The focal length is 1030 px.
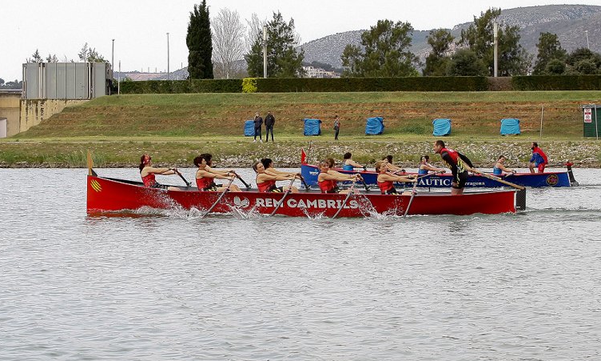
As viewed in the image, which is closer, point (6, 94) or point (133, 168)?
point (133, 168)

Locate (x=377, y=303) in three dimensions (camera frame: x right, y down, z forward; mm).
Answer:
(1253, 2000, 16646)

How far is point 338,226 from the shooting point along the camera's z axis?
26.8m

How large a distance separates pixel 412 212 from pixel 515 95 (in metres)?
44.0

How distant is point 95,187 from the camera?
28.6m

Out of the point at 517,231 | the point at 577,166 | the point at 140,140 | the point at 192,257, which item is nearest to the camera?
the point at 192,257

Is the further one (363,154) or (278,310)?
(363,154)

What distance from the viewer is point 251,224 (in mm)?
27427

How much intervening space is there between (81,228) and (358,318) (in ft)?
45.2

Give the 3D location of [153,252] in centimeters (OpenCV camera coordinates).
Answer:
(-325, 159, 2261)

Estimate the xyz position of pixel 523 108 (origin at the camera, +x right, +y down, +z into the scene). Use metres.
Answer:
(14.50, -4.67, 66.49)

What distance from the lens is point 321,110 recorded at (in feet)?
226

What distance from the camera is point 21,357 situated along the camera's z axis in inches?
515

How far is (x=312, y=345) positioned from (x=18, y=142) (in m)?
48.1

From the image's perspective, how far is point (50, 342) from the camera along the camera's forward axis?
1389cm

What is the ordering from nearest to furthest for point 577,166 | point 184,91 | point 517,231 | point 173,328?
1. point 173,328
2. point 517,231
3. point 577,166
4. point 184,91

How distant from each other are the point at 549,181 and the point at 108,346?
25988 mm

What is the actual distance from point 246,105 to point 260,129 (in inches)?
582

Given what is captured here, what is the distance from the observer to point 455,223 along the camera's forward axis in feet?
88.3

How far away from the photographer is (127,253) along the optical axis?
2256 centimetres

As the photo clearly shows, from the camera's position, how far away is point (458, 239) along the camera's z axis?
24.5 metres

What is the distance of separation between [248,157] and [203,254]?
30.0 meters
